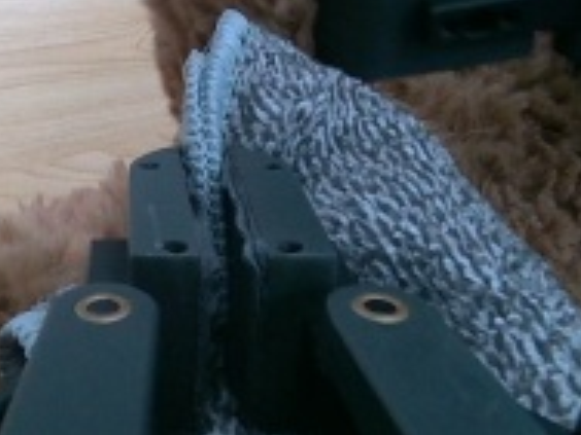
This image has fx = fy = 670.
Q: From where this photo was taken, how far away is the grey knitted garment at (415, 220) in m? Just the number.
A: 0.110
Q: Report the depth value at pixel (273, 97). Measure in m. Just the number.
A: 0.123
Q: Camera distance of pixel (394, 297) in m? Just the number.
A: 0.082
